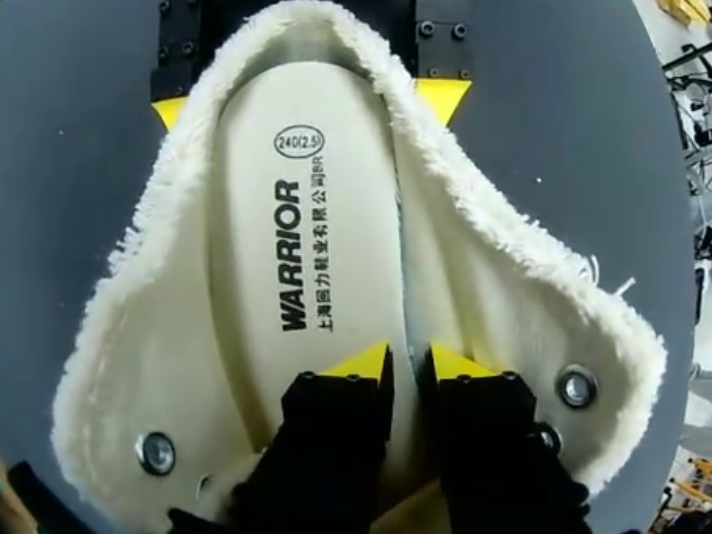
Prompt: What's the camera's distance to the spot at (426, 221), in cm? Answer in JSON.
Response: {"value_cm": 9.4}

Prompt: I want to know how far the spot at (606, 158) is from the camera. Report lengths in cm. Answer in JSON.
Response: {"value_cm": 13.9}

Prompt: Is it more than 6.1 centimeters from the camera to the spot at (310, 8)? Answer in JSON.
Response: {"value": true}

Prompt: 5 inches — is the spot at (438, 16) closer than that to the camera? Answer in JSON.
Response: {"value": true}

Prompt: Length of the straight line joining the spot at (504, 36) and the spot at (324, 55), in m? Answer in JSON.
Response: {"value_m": 0.108}

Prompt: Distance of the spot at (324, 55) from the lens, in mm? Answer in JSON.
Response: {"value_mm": 95}

